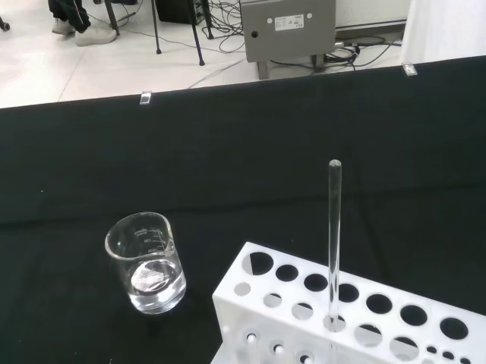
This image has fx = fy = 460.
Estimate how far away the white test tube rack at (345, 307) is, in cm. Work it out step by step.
Actual size ≈ 19.9 cm
Edges: (213, 302), (443, 302)
Size in pixels = 443 - 213 = 230 px
Depth = focal length × actual size / size in pixels = 460 × 19.9 / 230 = 39.8 cm
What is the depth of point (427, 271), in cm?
52.5
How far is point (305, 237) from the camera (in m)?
0.581
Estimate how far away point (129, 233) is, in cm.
51.0
